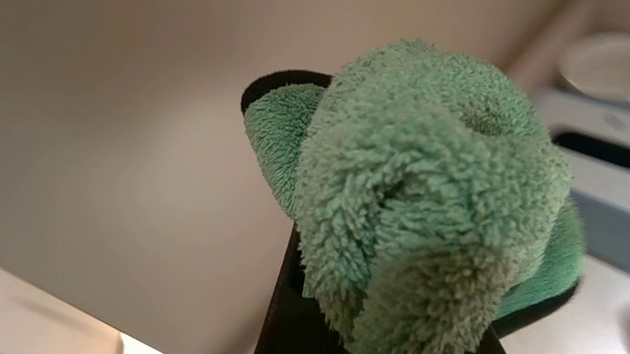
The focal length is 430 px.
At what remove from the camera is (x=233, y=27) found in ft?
0.718

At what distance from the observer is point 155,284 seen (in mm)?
251

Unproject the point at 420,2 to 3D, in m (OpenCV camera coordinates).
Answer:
(0.077, -0.126, 0.309)

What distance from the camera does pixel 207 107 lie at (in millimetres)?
226

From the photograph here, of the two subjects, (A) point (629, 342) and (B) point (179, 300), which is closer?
(B) point (179, 300)

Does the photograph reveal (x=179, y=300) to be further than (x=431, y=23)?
No

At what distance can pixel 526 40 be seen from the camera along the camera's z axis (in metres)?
0.424

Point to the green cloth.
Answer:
(424, 208)

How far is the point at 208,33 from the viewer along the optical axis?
0.692ft

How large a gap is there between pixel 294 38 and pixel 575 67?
35.2 cm

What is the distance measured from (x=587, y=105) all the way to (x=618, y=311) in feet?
0.645

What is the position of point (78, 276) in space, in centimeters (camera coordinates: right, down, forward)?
(-12.4, 5.2, 22.2)

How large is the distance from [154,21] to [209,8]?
28 millimetres

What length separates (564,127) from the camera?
1.340 ft

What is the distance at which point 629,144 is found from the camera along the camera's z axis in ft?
1.223

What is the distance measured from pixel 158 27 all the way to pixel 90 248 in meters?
0.116

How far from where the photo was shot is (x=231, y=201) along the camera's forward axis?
10.38 inches

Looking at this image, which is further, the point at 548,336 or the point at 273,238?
the point at 548,336
